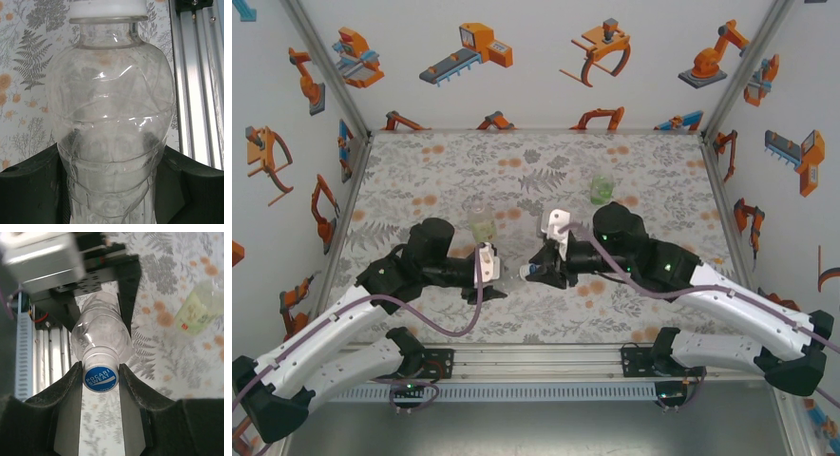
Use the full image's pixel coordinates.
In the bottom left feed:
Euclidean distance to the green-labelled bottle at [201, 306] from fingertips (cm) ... 24
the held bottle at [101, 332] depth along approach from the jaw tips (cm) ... 4
